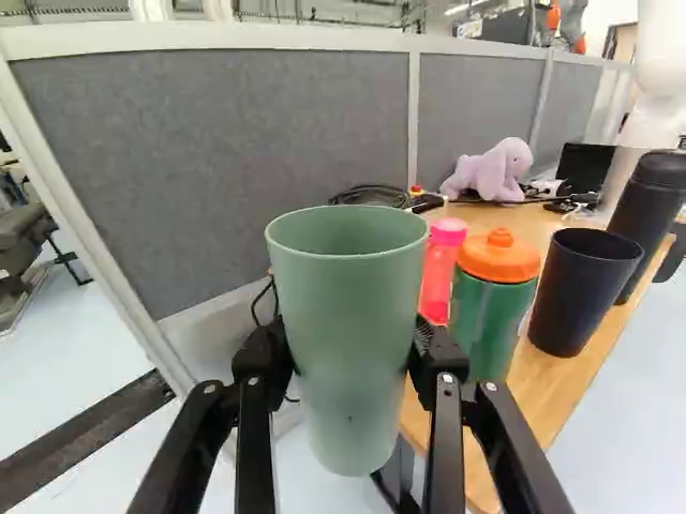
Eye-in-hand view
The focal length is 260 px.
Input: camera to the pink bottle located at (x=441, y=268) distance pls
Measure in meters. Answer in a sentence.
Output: From the lens, the pink bottle located at (x=441, y=268) is about 0.384 meters away.
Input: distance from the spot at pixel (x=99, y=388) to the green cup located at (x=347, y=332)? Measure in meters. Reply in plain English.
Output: Straight-line distance, the spot at pixel (x=99, y=388) to the green cup located at (x=347, y=332): 1.665 meters.
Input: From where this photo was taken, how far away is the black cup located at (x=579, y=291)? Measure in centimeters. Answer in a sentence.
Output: The black cup located at (x=579, y=291) has a depth from the camera of 29.5 centimeters.
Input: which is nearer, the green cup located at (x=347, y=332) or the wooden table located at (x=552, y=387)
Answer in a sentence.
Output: In the comparison between the green cup located at (x=347, y=332) and the wooden table located at (x=552, y=387), the closer to the camera is the green cup.
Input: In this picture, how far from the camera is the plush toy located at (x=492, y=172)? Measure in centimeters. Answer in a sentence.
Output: The plush toy located at (x=492, y=172) has a depth from the camera of 78.8 centimeters.
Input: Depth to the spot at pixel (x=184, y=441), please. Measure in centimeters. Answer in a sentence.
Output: The depth of the spot at pixel (x=184, y=441) is 9.5 centimeters.
